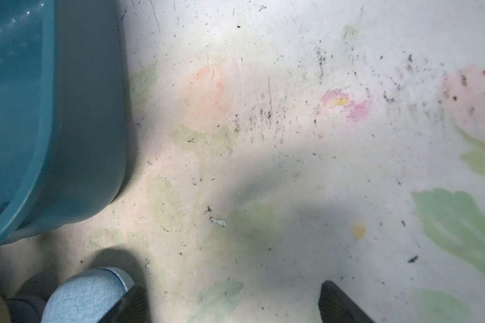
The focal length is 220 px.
How far is the light blue case @ x=82, y=306 from me, looking through this camera? I need it in inches. Number only.
5.0
Figure out whether the light blue case @ x=82, y=306 lies left or right of the hand.
left
How much should the hand move up or down, in its own frame, to line up with the light blue case @ x=82, y=306? I need it in inches.
down 1.5
